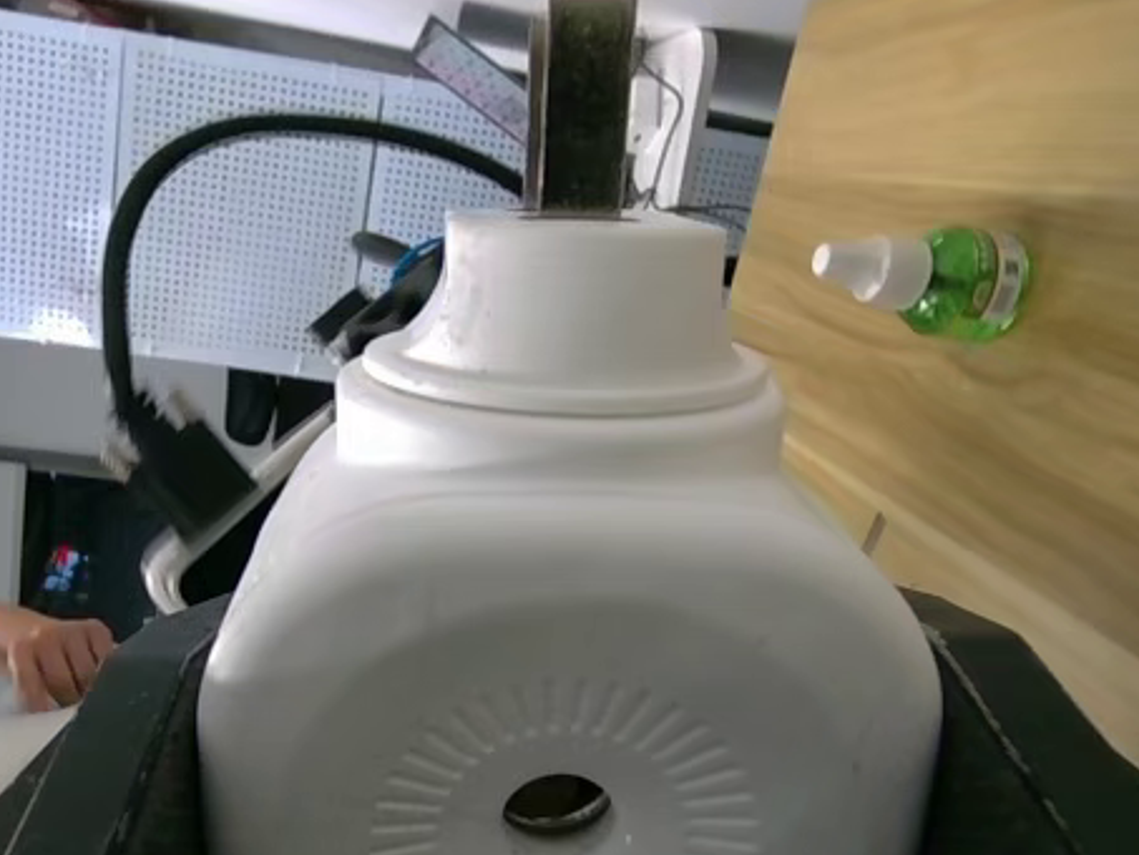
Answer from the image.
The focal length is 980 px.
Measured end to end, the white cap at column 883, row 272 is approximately 4 cm.
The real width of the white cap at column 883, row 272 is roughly 3 cm.
